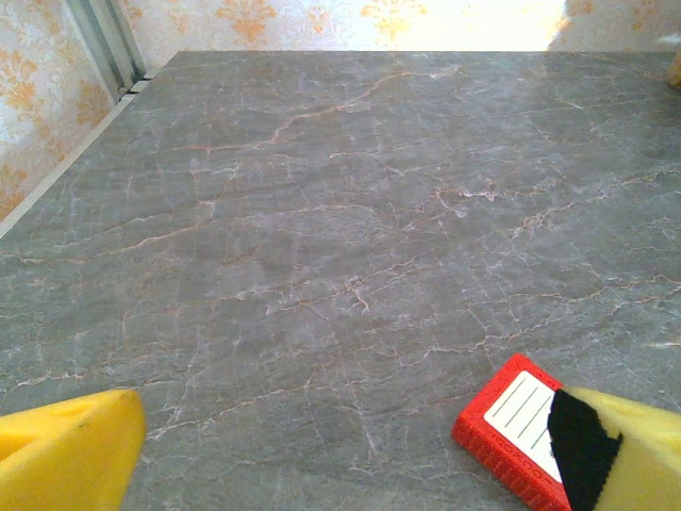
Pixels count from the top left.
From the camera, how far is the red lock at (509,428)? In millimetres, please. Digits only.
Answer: 144
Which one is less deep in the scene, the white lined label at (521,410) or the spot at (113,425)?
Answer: spot at (113,425)
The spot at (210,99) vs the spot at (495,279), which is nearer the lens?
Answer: spot at (495,279)
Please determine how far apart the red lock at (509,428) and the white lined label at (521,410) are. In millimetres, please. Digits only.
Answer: 9
